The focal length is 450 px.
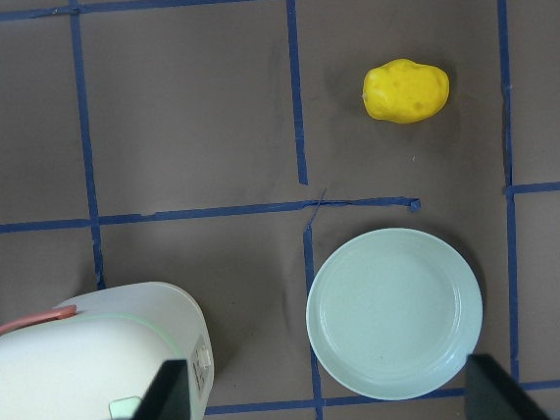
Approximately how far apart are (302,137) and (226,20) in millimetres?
155

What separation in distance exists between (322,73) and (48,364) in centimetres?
38.4

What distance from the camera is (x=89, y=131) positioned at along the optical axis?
519 mm

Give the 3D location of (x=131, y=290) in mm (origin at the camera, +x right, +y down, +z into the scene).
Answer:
(-159, 87, 494)

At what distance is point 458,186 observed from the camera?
0.512 meters

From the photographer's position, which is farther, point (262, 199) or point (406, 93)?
point (262, 199)

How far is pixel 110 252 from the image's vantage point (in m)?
0.533

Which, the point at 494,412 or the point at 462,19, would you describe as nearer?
the point at 494,412

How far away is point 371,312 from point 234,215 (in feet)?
0.632

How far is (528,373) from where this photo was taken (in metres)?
0.534

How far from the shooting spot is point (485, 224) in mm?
516

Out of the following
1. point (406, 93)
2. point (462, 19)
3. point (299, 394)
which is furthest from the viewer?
point (299, 394)

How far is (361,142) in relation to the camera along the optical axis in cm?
51.0

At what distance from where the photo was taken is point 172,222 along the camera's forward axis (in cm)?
52.7

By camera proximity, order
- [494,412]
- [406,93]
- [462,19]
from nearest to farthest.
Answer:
[494,412], [406,93], [462,19]

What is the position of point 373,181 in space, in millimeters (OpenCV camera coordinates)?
(106, -33, 514)

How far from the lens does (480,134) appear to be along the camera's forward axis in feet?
1.656

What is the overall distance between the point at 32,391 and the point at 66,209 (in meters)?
0.225

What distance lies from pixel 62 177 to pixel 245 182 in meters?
0.210

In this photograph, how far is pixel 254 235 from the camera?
525 millimetres

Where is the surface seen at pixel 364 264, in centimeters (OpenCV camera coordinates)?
(9.6, 6.2, 51.4)

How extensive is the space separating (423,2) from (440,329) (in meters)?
0.370

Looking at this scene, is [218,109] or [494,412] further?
[218,109]
